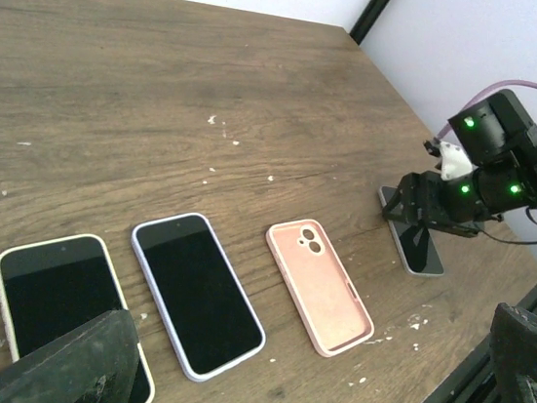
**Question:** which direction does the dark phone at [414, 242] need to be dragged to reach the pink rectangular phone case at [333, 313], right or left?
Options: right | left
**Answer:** left

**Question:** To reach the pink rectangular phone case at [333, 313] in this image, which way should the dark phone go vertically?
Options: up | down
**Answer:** down

